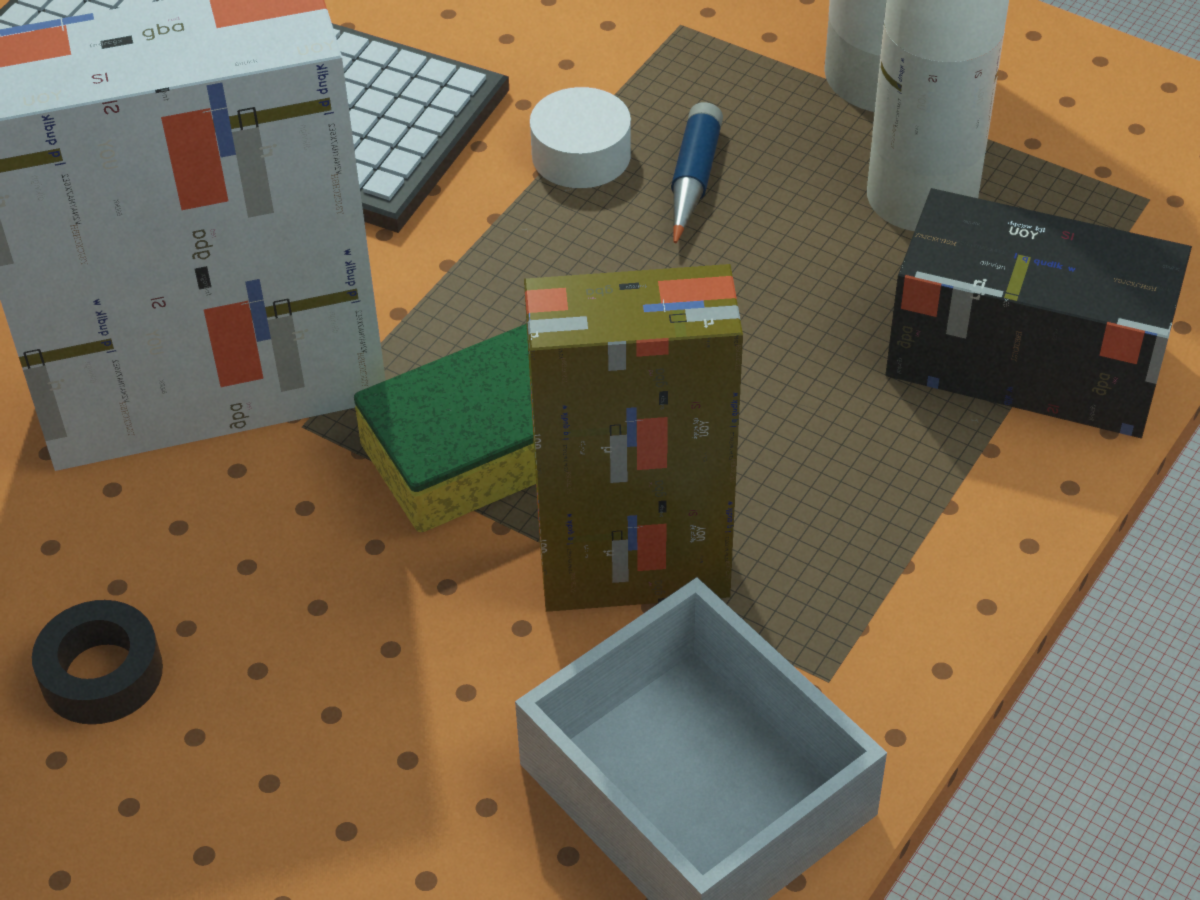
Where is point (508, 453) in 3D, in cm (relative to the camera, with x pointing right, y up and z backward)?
(-4.3, -0.2, -101.2)

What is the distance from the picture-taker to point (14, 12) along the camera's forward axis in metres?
1.26

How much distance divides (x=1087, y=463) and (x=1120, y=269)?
0.10 metres

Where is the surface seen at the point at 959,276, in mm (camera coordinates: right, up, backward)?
(171, 83, -1028)

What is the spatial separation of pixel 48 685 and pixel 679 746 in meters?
0.28

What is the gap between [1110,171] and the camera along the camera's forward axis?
46.50 inches

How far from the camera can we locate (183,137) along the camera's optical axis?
92.3cm

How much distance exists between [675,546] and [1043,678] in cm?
121.9

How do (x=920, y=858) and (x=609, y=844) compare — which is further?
(x=920, y=858)

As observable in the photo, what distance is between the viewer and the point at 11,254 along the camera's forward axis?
94.4cm

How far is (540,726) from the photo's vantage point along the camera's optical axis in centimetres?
89.4

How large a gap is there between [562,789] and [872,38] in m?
0.48

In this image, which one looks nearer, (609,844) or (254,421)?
(609,844)

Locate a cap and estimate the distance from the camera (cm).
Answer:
[580, 137], 116.8 cm

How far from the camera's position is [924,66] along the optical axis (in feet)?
3.51

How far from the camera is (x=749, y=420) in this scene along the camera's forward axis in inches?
41.98

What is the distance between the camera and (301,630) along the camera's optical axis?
3.239 ft

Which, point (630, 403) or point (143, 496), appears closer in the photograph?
point (630, 403)
